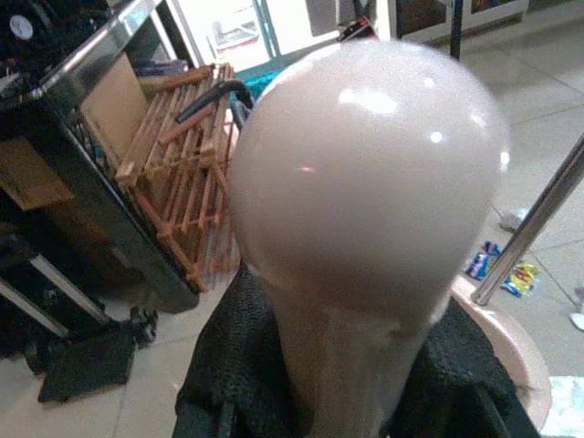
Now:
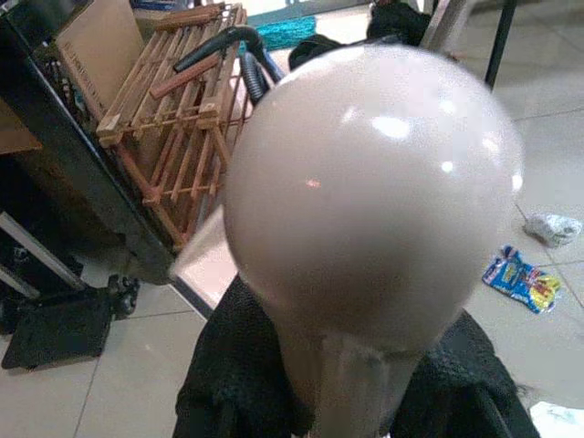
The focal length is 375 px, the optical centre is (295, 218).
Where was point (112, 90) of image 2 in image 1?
[125, 144]
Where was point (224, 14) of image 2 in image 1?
[215, 72]
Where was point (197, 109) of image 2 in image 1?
[198, 149]
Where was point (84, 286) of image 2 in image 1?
[108, 320]
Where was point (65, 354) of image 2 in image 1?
[95, 383]
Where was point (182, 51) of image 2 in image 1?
[181, 106]
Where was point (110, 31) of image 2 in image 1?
[121, 96]
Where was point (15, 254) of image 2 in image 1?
[46, 297]
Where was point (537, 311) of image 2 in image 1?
[520, 295]
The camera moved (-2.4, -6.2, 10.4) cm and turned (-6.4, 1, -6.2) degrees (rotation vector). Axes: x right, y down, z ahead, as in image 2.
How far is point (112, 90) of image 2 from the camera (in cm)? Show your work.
Match in image 1: (125, 144)
Lens distortion: small
Without the rotation = (125, 144) rotated by (6.4, -1, 6.2) degrees = (123, 79)
Parallax in x = 123 - 112 = 11 px
Pixels from centre = 123 - 295 = -172 px
Depth = (focal length × move right - pixels from centre × move ahead) / parallax = (375 × (-2.4) - (-172) × 10.4) / 11 = (-900 - (-1788.8)) / 11 = 888.8 / 11 = 80.8 cm
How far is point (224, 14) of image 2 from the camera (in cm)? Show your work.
Match in image 1: (215, 72)
Lens distortion: small
Without the rotation = (215, 72) rotated by (6.4, -1, 6.2) degrees = (223, 12)
Parallax in y = 12 - 14 = -2 px, too small to triangulate
Estimated depth ≈ 98.8 cm
